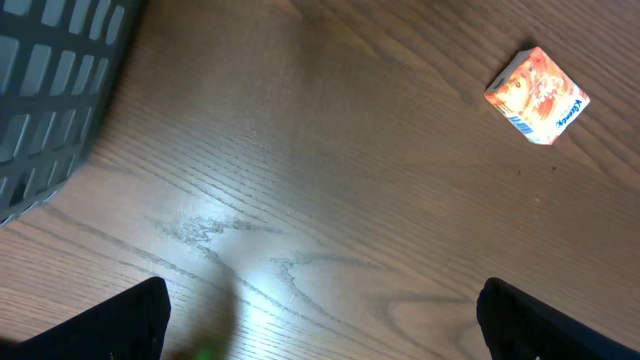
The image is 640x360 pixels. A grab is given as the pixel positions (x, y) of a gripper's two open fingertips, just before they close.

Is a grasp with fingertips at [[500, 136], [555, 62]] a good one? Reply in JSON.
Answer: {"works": true}

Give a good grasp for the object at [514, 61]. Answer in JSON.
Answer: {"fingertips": [[494, 69], [539, 146]]}

